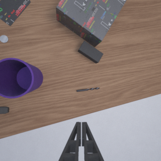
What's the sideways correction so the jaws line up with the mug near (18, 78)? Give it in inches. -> To line the gripper up with the mug near (18, 78), it needs to move 6.4 in to the left.
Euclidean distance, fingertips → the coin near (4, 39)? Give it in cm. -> The Euclidean distance from the gripper fingertips to the coin near (4, 39) is 29.2 cm.
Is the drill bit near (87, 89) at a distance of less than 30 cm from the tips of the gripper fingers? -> yes
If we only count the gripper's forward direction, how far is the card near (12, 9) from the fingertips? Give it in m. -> Along the tool axis, the card near (12, 9) sits beyond the tool tip by 0.195 m.
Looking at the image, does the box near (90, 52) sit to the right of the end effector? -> yes
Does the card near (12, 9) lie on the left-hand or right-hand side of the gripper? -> Compared with the jaws, the card near (12, 9) is off to the left.
